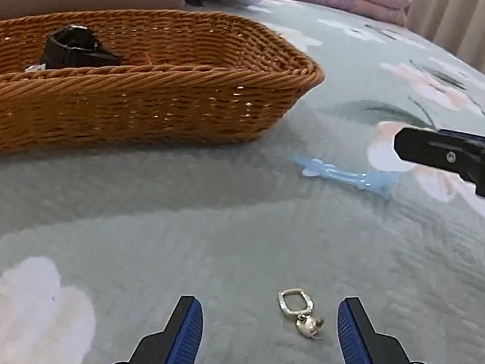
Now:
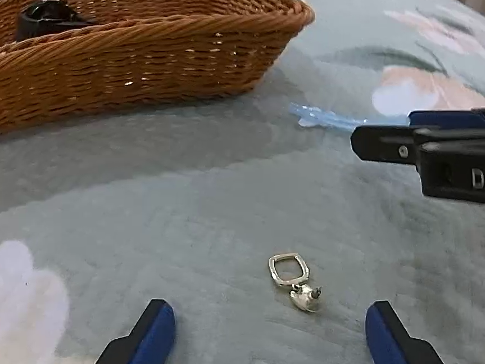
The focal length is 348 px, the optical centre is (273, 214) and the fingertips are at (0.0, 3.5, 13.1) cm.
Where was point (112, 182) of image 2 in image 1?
[136, 213]
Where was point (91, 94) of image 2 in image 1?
[116, 127]
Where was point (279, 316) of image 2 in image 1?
[286, 341]
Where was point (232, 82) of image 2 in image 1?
[244, 130]
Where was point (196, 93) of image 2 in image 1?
[211, 136]
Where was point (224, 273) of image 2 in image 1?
[238, 302]
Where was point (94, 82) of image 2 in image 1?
[121, 117]
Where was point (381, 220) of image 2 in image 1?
[372, 264]
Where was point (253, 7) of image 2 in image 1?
[266, 59]
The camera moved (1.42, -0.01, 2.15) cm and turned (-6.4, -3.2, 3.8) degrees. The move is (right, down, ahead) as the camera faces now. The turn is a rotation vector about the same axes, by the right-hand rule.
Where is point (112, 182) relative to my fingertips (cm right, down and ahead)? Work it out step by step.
Same point in image 1: (136, 213)
Lens distortion: too large to triangulate
Estimated depth ≈ 15.5 cm
Right of the camera ≈ -7.8 cm
Down from the camera ≈ -1.6 cm
From the fingertips = (right, down, depth) - fingertips = (-7.8, -1.6, 15.5) - (0.0, 3.5, 13.1) = (-7.8, -5.1, 2.4) cm
Between the fingers? no
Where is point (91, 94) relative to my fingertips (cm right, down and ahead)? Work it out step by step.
Same point in image 1: (116, 127)
Lens distortion: too large to triangulate
Estimated depth ≈ 17.3 cm
Right of the camera ≈ -10.5 cm
Down from the camera ≈ -6.9 cm
From the fingertips = (right, down, depth) - fingertips = (-10.5, -6.9, 17.3) - (0.0, 3.5, 13.1) = (-10.5, -10.4, 4.2) cm
Between the fingers? no
